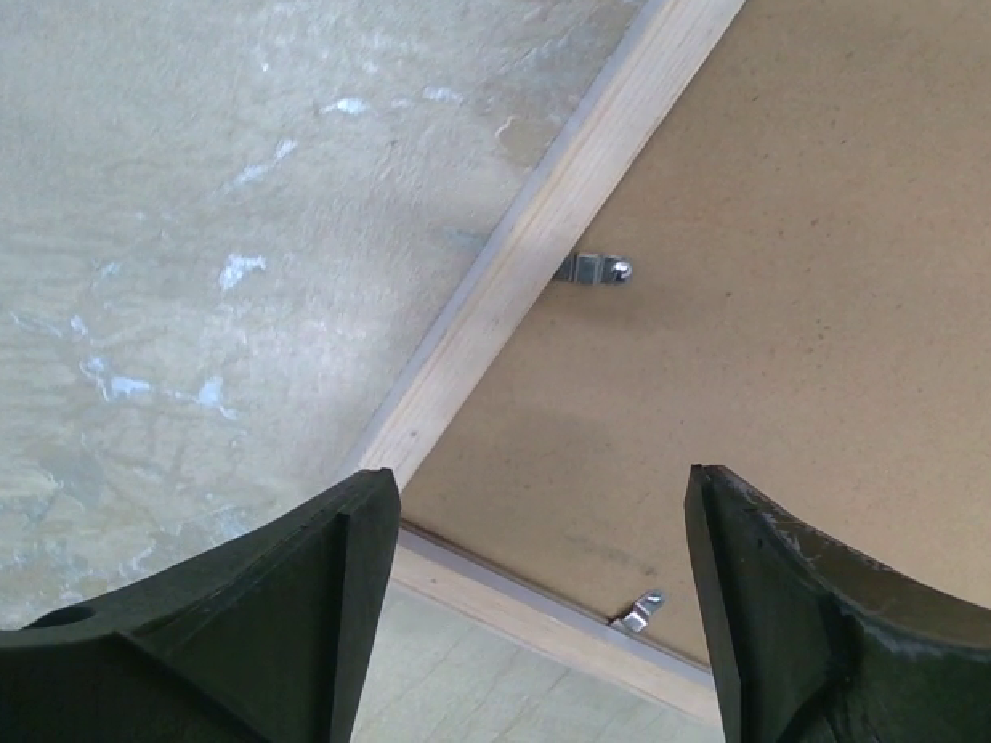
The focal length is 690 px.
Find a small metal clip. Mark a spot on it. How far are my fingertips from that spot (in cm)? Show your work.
Where the fingertips would meet: pixel (543, 481), depth ~ 14.8 cm
Small metal clip: pixel (632, 621), depth ~ 22.6 cm
Ahead = object depth - fingertip depth = 22.6 - 14.8 = 7.8 cm
Right of the fingertips ~ 2.5 cm
Down from the fingertips ~ 6.0 cm
Straight-line distance = sqrt(ahead**2 + right**2 + down**2) = sqrt(7.8**2 + 2.5**2 + 6.0**2) = 10.2 cm
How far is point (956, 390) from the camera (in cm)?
21.1
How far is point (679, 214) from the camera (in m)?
0.183
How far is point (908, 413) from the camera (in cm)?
21.2
